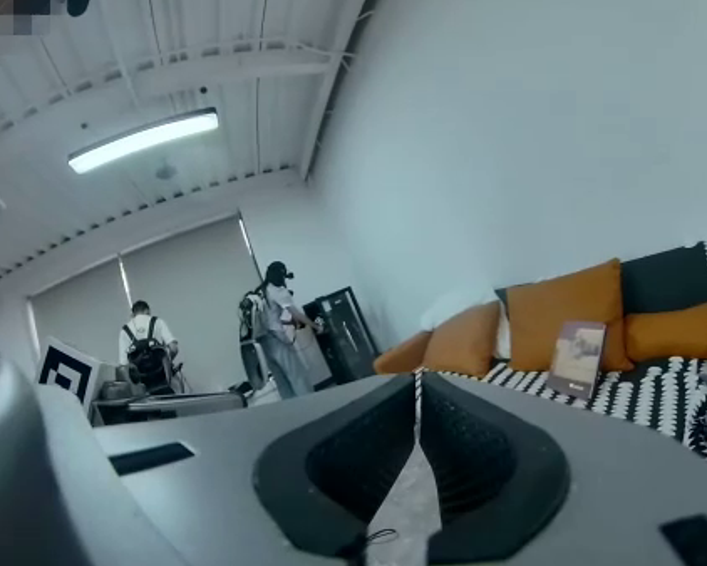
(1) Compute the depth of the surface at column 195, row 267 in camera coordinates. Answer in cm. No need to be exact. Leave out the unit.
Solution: 307
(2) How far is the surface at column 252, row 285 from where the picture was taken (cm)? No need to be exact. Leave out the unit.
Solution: 319
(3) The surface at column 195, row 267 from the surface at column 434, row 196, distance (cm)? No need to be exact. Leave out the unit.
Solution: 299
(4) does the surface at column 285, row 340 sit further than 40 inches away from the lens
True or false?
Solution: True.
